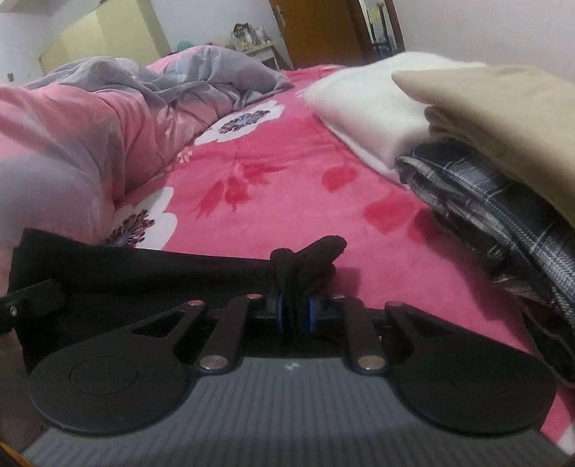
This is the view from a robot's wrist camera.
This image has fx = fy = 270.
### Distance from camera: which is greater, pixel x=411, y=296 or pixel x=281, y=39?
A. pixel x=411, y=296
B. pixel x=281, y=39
B

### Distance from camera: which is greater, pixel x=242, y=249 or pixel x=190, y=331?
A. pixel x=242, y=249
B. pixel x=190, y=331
A

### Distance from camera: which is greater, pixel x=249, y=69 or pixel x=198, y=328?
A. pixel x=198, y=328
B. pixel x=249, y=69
B

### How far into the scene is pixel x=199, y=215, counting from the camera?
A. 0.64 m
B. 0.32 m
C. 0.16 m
B

